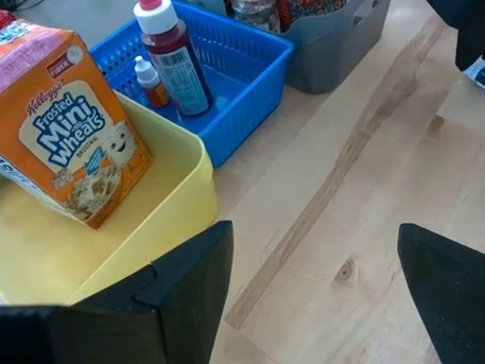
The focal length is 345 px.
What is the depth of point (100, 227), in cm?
25.6
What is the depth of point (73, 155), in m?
0.213
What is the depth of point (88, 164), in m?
0.225
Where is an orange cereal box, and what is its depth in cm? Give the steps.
Location: (60, 136)
Edges: (7, 175), (87, 52)
Size in pixels = √((87 − 7)² + (175 − 52)²) = 147 px
Real size ≈ 8.3 cm
Depth = focal length × real size / size in pixels = 345 × 8.3 / 147 = 19.5 cm
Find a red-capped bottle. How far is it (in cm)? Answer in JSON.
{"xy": [169, 54], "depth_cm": 25.5}
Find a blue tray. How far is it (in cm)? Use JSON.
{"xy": [245, 60], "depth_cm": 30.2}
